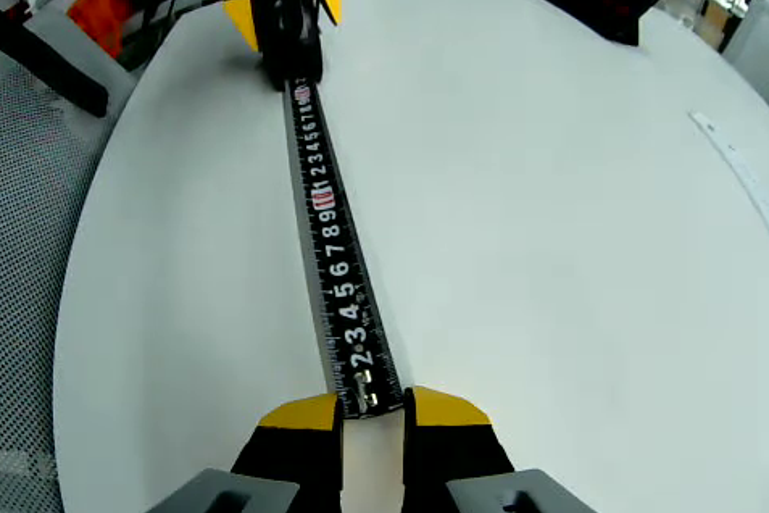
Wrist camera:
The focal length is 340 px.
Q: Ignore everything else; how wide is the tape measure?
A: 0.027 meters
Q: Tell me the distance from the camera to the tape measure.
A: 0.127 meters
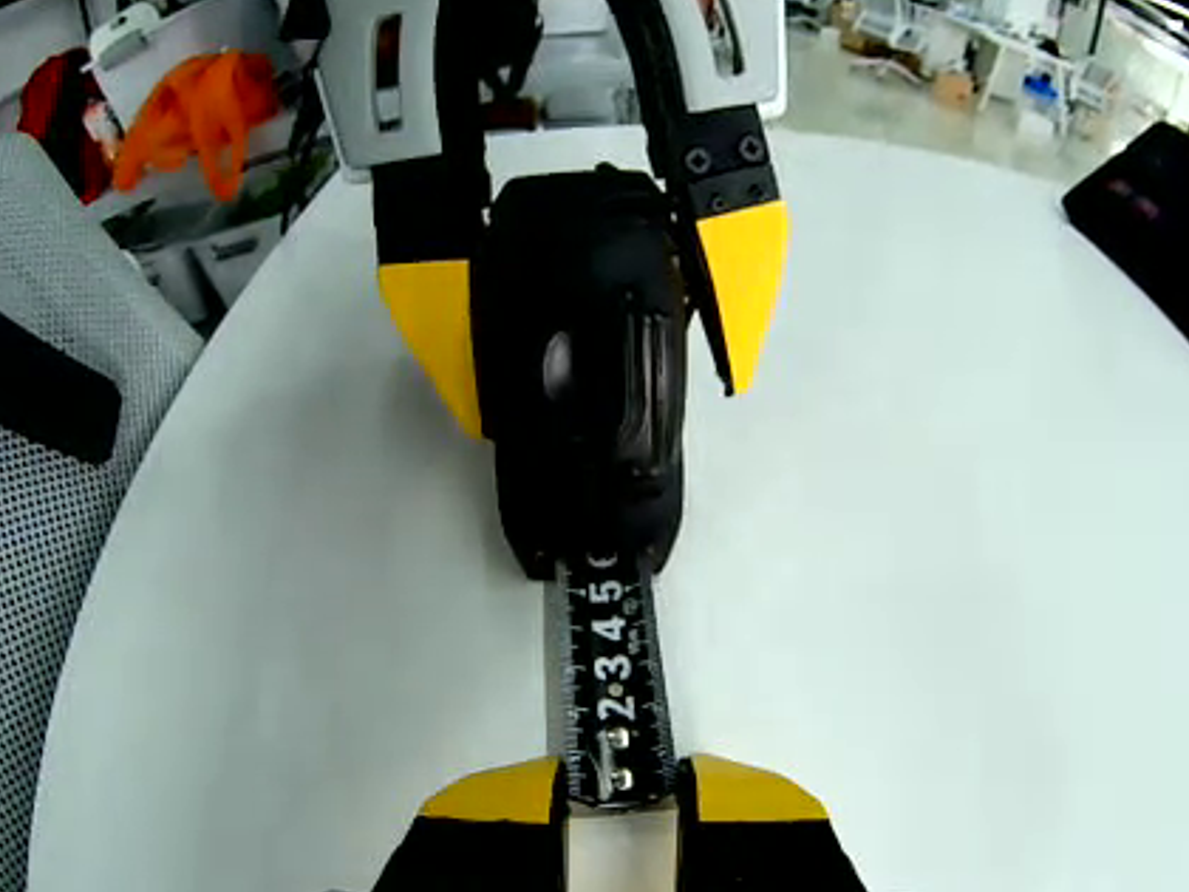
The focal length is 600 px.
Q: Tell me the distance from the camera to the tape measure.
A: 0.116 meters
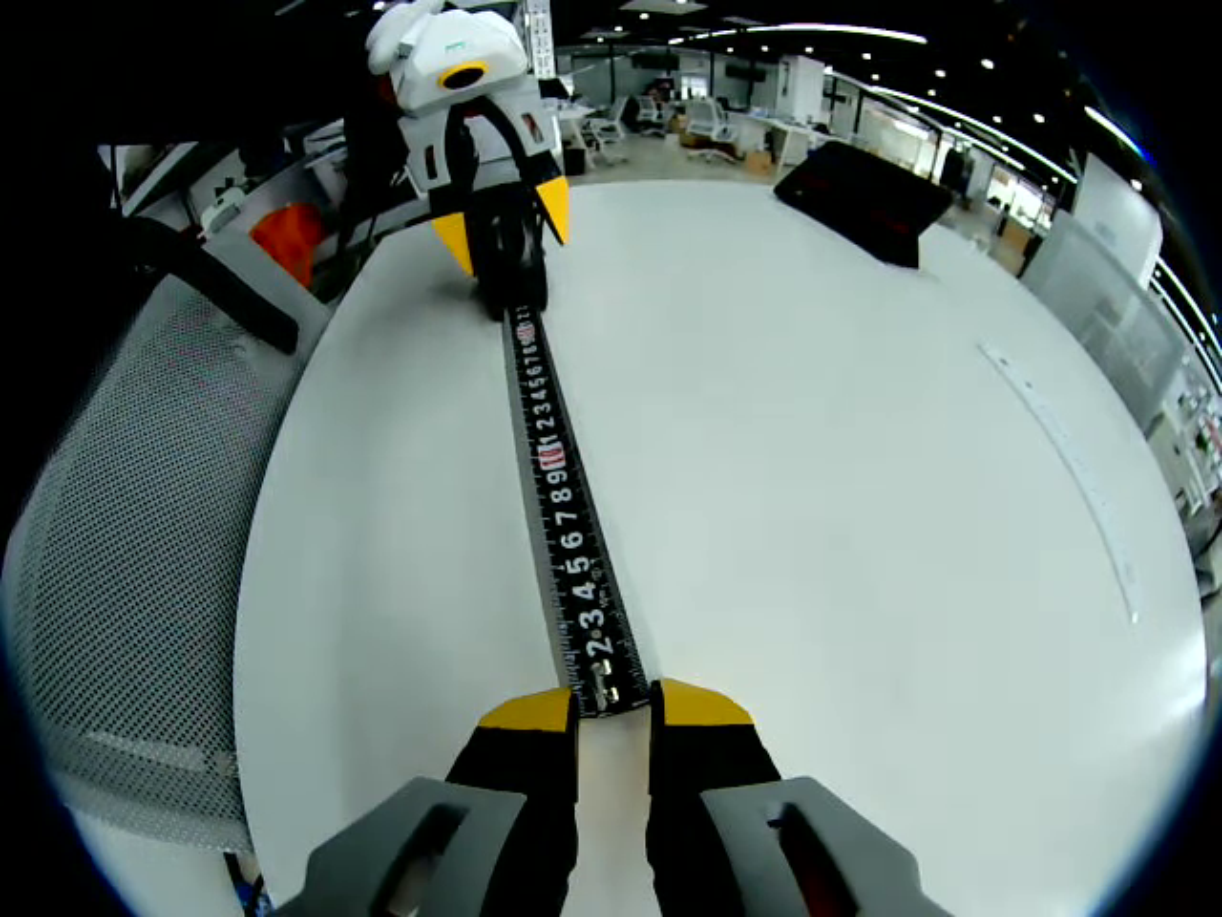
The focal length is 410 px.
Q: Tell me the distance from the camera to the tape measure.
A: 0.117 meters
